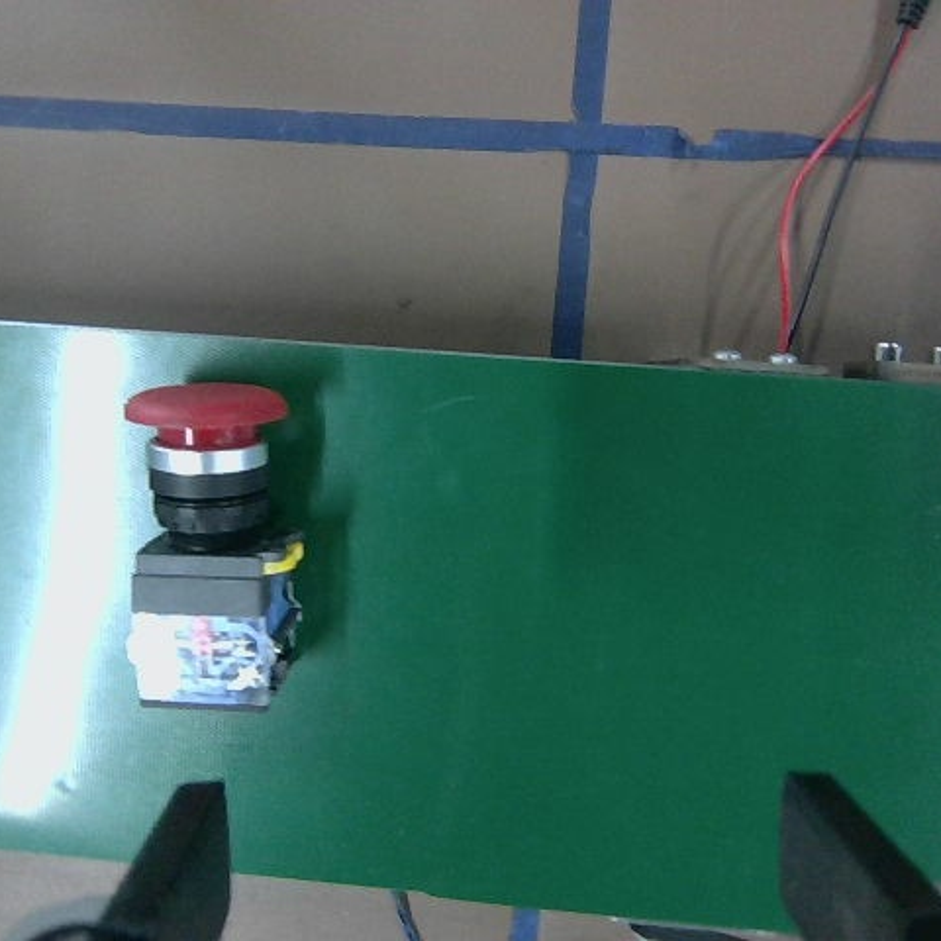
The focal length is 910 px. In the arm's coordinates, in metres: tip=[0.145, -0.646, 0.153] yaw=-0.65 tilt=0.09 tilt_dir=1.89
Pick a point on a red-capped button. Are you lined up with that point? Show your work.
Red-capped button: at (202, 416)
Going straight down, the gripper lands at: (501, 672)
Offset right in the picture: about -0.071 m
Offset up in the picture: about 0.070 m
Picture right, in the arm's axes = (cos(yaw), sin(yaw)) = (cos(-0.65), sin(-0.65)) = (0.796, -0.605)
Picture up, in the arm's axes = (-sin(yaw), cos(yaw)) = (0.605, 0.796)
Move = offset right * picture right + offset up * picture up = -0.071 * (0.796, -0.605) + 0.070 * (0.605, 0.796) = (-0.014, 0.099) m
New position = tip + move = (0.145, -0.646) + (-0.014, 0.099) = (0.131, -0.547) m
Distance to move = sqrt((-0.014)^2 + 0.099^2) = 0.100 m
Lined up (within 0.02 m)? 0.100 >= 0.02, so no
